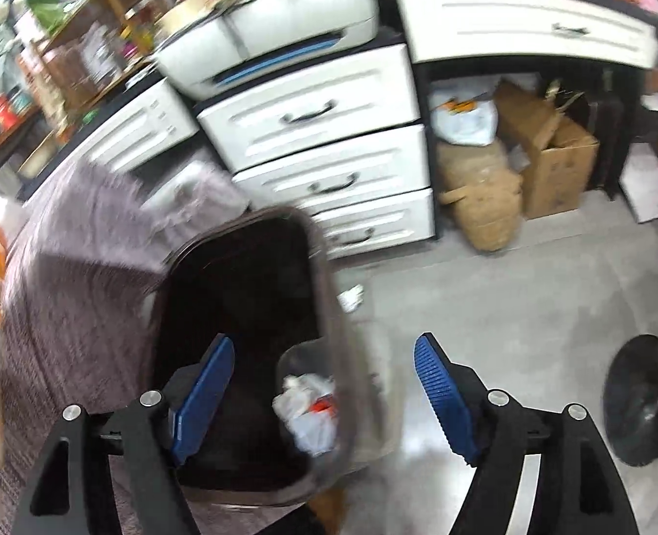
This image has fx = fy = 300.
Please give distance of pixel <267, 360> from pixel <250, 300>.
[A] 5.4 inches
[B] 10.4 inches
A
Is pixel <250, 300> farther from the camera than pixel <528, 85>, or is it the other way around?
[A] pixel <250, 300>
[B] pixel <528, 85>
B
Find the depth of pixel <267, 360>.
[A] 5.3 inches
[B] 12.8 inches
[C] 8.3 inches
[D] 19.9 inches
D
Which is further off, pixel <311, 85> or pixel <210, 151>?
[A] pixel <210, 151>
[B] pixel <311, 85>
A
Is it more than 9.6 inches from the camera to pixel <403, 484>?
[A] Yes
[B] No
A
Distance of pixel <380, 153> from the lens?
[A] 23.8 inches
[B] 11.6 inches
A
